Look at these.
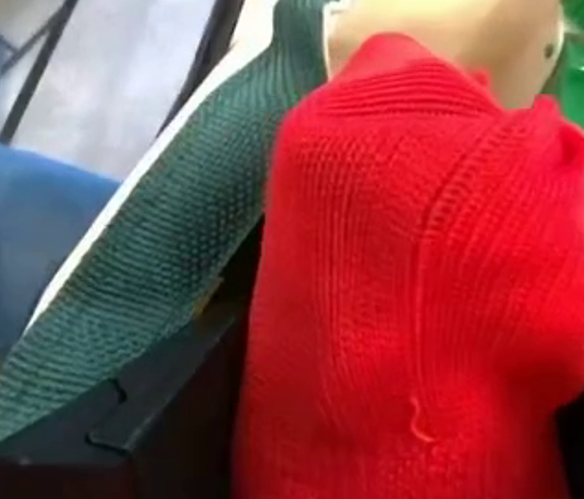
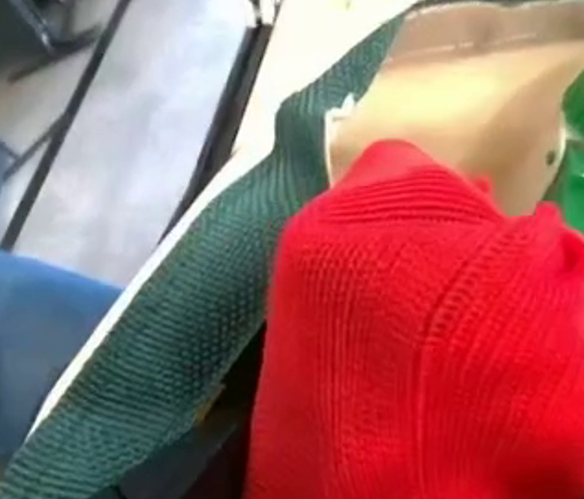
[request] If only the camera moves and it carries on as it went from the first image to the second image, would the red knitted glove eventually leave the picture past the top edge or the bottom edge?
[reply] the bottom edge
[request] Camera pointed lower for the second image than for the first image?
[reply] no
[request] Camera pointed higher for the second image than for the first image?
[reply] yes
